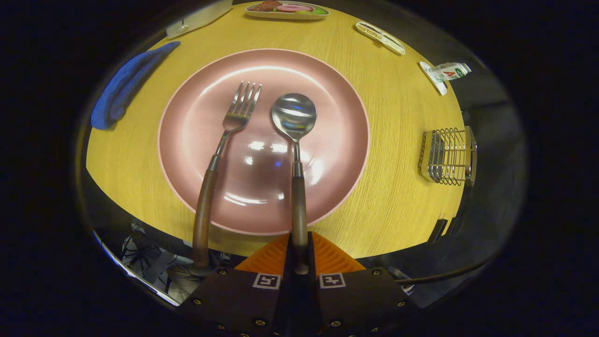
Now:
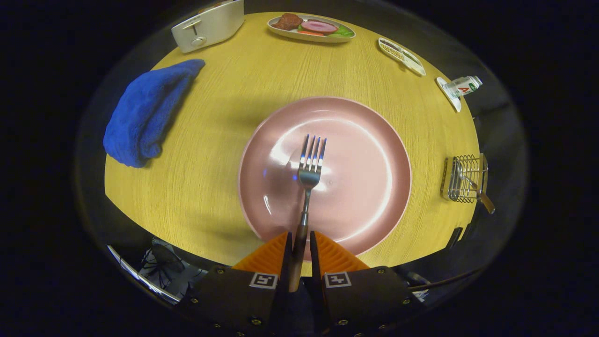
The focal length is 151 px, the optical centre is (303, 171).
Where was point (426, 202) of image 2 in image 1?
[400, 179]
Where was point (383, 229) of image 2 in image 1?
[332, 198]
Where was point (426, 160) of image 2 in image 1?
[397, 129]
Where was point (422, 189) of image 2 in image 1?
[393, 161]
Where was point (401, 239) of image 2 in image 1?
[366, 221]
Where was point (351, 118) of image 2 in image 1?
[293, 72]
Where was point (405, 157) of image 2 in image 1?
[358, 111]
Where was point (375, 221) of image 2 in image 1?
[321, 187]
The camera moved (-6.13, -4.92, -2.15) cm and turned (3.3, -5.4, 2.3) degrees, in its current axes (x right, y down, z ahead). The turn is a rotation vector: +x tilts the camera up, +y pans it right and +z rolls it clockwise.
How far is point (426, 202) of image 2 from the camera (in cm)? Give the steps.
Match in image 1: (400, 179)
Lens distortion: too large to triangulate
Depth: about 20.7 cm
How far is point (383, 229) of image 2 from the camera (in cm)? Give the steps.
Match in image 1: (332, 198)
Lens distortion: too large to triangulate
Depth: about 16.7 cm
